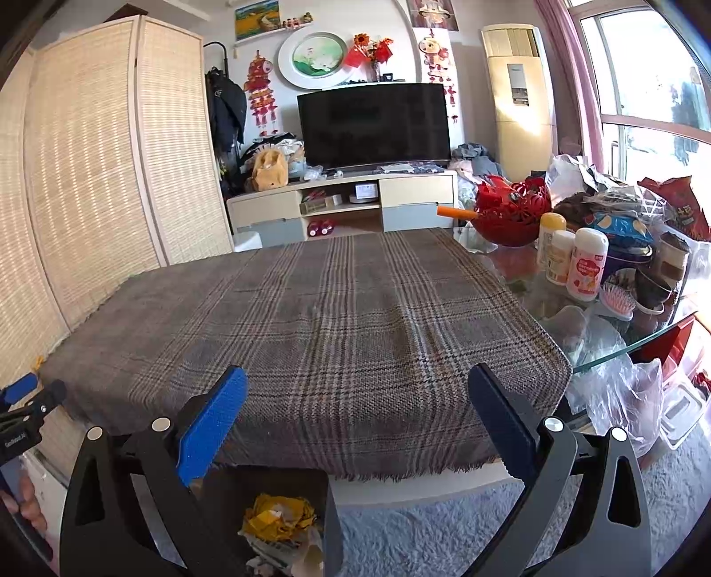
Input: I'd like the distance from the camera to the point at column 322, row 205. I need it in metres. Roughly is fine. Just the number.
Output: 1.7
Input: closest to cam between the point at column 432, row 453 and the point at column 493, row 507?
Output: point at column 432, row 453
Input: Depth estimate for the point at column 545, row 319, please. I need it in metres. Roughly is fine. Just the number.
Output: 0.4
